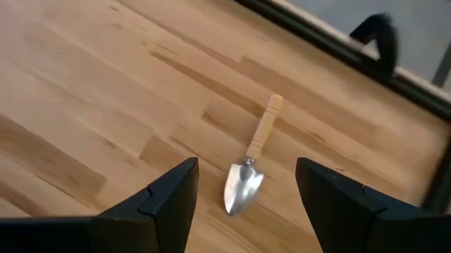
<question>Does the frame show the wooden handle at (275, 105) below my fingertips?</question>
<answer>No.</answer>
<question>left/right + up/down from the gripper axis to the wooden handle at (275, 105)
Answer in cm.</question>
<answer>Right by 5.2 cm, down by 2.9 cm.</answer>
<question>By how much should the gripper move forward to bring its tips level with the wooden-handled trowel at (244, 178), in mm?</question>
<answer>164 mm.</answer>
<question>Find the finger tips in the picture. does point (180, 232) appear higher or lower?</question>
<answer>Lower.</answer>
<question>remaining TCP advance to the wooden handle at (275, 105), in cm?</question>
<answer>21.8 cm.</answer>
